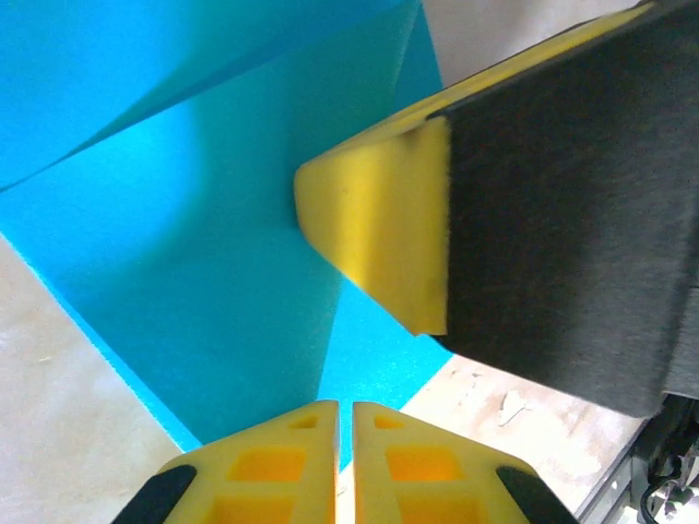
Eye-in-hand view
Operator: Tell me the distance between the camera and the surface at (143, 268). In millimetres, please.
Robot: 75 millimetres, roughly.
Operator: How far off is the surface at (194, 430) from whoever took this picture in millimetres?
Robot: 85 millimetres, roughly.
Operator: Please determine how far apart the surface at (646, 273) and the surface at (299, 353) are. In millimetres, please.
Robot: Around 67 millimetres, point to point.
